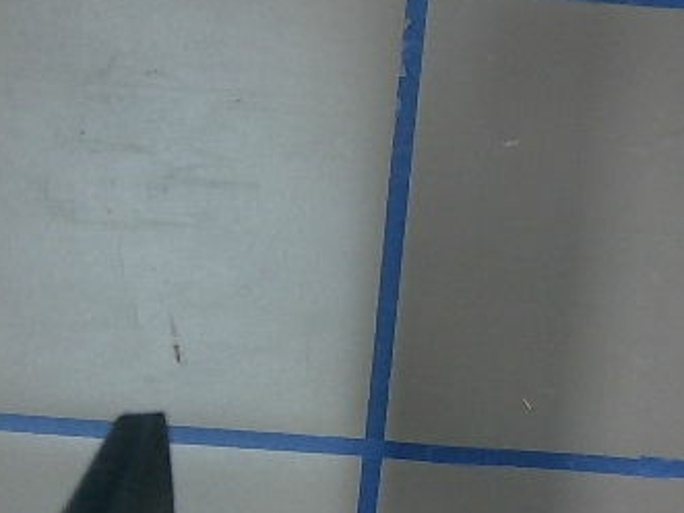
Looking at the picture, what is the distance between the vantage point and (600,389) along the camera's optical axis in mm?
486

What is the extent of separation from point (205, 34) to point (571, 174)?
0.599 ft

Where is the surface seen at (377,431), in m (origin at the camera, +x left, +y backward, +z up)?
(-0.018, -0.496, -0.088)

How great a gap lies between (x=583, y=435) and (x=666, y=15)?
0.696 feet

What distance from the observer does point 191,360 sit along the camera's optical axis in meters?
0.487

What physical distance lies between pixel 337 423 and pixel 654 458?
163 millimetres

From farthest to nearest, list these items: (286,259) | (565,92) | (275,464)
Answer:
(275,464) → (286,259) → (565,92)

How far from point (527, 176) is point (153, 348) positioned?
201 mm

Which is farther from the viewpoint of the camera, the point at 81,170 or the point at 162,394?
the point at 162,394

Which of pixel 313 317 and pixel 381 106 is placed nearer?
pixel 381 106

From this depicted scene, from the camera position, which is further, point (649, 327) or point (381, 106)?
point (649, 327)

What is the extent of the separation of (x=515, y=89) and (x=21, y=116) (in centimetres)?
22.9

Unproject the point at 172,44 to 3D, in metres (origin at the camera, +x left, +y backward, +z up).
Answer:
(0.077, -0.441, 0.097)

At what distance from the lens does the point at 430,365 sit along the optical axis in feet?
1.587

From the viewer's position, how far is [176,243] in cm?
46.9

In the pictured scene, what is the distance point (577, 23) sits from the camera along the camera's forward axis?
432 millimetres

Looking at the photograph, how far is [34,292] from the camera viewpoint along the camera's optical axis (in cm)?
47.9

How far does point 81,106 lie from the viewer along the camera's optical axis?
45.1cm

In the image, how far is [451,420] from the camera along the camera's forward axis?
1.616ft

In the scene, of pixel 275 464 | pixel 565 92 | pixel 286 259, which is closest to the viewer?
pixel 565 92

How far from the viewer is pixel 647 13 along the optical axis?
16.91 inches

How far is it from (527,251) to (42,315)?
9.38 inches

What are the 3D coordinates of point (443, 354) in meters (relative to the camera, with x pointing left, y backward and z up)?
(-0.050, -0.482, -0.049)
